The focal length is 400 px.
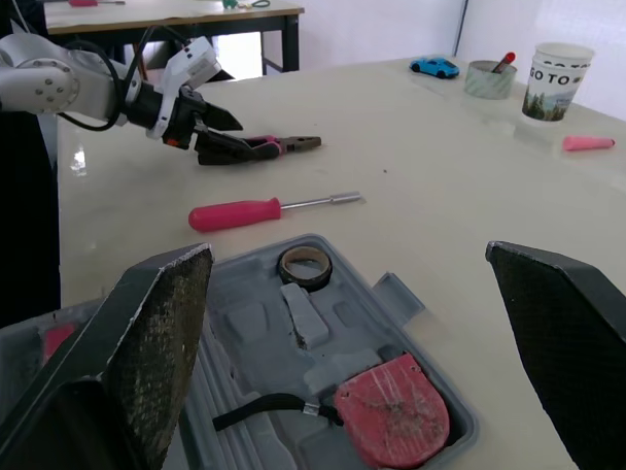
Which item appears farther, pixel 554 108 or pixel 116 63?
pixel 554 108

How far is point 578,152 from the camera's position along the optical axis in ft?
1.767

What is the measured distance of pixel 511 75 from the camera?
670 millimetres

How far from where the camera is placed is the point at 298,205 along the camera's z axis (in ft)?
1.332

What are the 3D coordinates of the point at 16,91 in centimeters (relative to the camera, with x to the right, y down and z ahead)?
(-25.1, -12.2, 33.9)

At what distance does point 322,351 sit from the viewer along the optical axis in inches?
10.28

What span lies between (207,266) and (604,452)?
83 mm

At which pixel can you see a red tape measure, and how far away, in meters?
(391, 408), 0.225 meters

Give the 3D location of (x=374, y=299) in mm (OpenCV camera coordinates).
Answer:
(44, 46, 291)

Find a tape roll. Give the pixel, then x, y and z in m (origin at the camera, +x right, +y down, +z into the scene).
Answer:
[305, 266], at (-0.006, 0.025, 0.326)

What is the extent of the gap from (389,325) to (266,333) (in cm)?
8.4

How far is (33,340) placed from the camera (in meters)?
0.262

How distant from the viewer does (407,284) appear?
322mm

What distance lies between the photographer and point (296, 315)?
281mm

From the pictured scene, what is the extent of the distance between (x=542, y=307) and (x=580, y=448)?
2.4cm

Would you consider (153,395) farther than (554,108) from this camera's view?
No

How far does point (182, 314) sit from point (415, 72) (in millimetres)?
839

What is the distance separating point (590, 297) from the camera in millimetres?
66

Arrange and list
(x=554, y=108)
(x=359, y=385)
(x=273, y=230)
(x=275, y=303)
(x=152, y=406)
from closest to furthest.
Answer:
(x=152, y=406)
(x=359, y=385)
(x=275, y=303)
(x=273, y=230)
(x=554, y=108)
